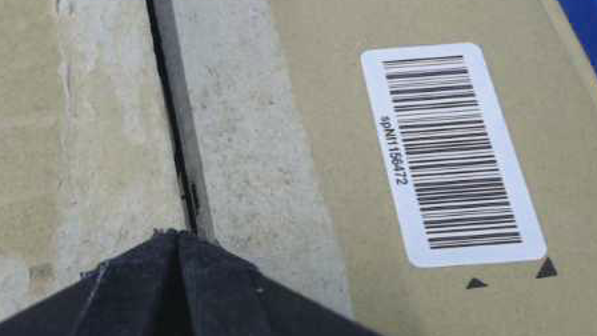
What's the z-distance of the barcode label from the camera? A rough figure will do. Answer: 18 cm.
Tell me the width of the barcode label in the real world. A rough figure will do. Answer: 3 cm.
